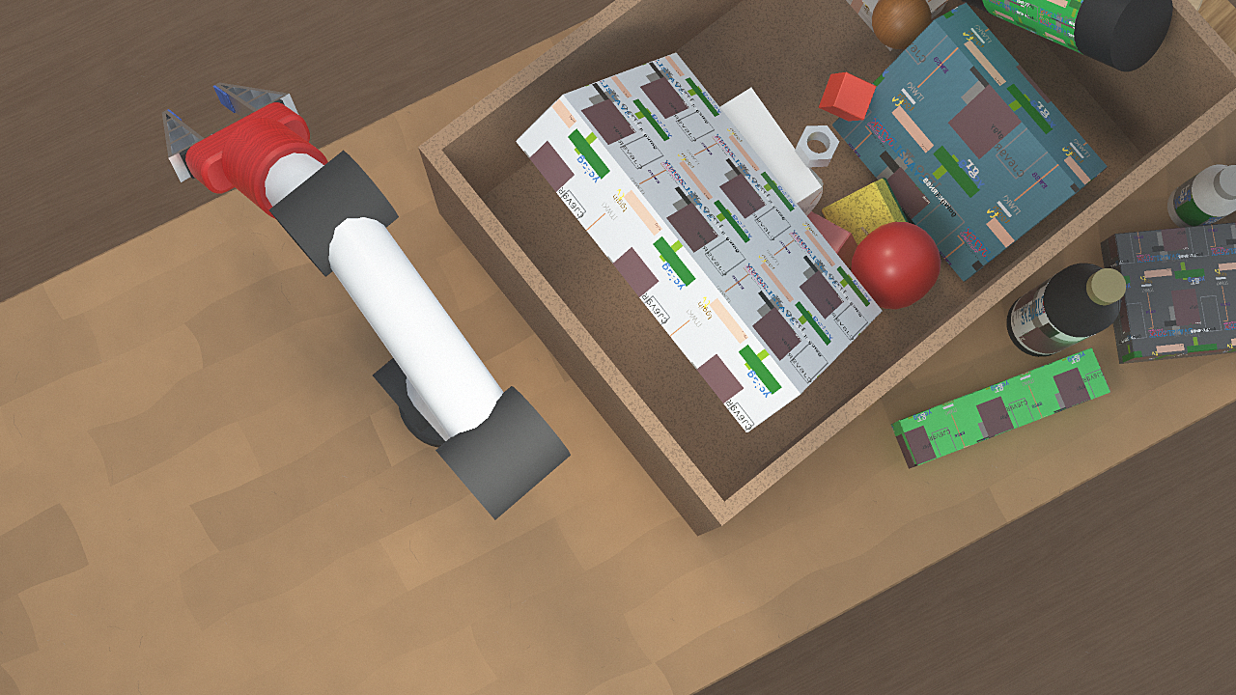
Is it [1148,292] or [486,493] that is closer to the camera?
[486,493]

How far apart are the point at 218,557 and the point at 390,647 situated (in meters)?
0.18

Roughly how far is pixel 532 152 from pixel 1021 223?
1.571 ft

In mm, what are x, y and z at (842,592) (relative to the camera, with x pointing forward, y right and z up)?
(1421, 213, -232)

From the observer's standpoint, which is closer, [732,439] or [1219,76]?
[1219,76]

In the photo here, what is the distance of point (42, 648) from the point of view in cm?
138.5

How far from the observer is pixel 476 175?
1384 mm

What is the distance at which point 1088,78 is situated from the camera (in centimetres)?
148.7

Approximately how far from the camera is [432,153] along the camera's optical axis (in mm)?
1245

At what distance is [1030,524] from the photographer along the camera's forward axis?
2.05 m

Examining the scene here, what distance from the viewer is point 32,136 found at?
208.5 cm

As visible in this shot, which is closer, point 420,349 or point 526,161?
point 420,349

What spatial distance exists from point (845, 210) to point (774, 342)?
313mm

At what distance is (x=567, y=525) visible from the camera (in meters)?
1.42

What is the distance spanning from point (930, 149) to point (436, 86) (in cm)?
92.4

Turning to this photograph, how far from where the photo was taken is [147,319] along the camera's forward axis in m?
1.44

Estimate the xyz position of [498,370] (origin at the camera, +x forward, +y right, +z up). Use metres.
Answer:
(1.443, -0.115, -0.022)
